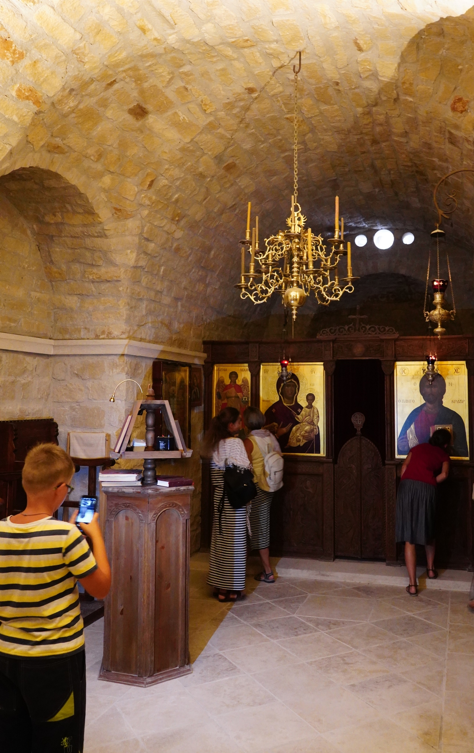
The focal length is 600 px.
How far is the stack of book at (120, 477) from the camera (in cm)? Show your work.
Edges: (98, 477), (142, 477)
True size ≈ 29.2 cm
Size in the image = 142 - 98 = 44 px
Depth = focal length * true size / size in the image = 600 * 29.2 / 44 = 398.2 cm
